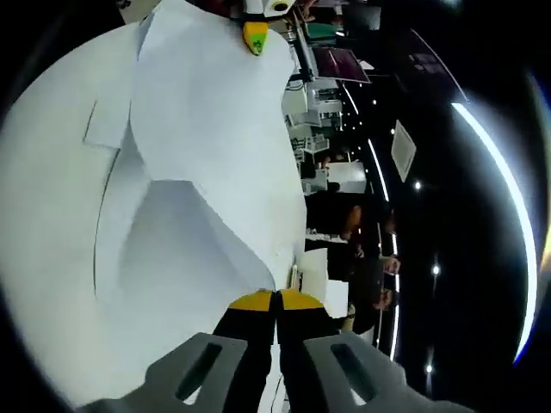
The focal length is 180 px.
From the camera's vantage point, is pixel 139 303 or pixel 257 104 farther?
pixel 257 104

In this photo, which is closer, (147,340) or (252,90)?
(147,340)

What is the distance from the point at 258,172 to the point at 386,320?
17.239 feet

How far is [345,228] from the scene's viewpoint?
1.387 metres

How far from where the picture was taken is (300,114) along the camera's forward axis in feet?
8.625

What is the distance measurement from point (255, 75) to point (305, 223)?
889mm

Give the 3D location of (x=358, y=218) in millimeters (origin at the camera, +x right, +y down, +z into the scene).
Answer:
(636, 74, 1290)

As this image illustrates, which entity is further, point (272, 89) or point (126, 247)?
point (272, 89)

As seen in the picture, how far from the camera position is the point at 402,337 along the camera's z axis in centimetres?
246.3

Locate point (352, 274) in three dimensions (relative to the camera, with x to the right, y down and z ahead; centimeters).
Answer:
(58.4, 49.1, 122.9)

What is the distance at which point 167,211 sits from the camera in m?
0.158

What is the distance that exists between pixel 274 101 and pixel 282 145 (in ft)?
0.544

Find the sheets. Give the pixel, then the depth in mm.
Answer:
[207,146], 220 mm

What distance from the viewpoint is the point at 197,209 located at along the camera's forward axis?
20.4cm

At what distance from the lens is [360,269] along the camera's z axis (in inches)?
47.83

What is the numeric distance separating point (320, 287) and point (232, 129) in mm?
660

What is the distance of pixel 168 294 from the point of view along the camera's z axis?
0.479ft

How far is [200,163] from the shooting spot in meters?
0.208
